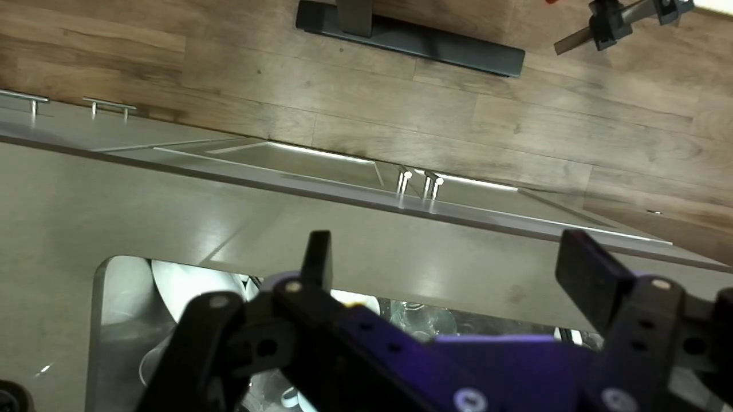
1. Does pixel (714, 267) appear closer to the camera than the floor located at (401, 103) in this picture?
(a) Yes (b) No
a
2. What distance separates pixel (348, 32) from the camera?
(a) 48.6 inches (b) 27.1 inches (c) 87.3 inches
a
3. Is pixel (69, 243) less than 8.5 inches out from the lens?
(a) Yes (b) No
b
4. Camera-to-pixel (115, 281) range?
(a) 36.4 inches (b) 6.6 inches (c) 20.6 inches (d) 11.7 inches
c
5. Estimate the camera's range to pixel (625, 192).
(a) 25.4 inches (b) 55.6 inches (c) 11.6 inches (d) 121.6 inches
b
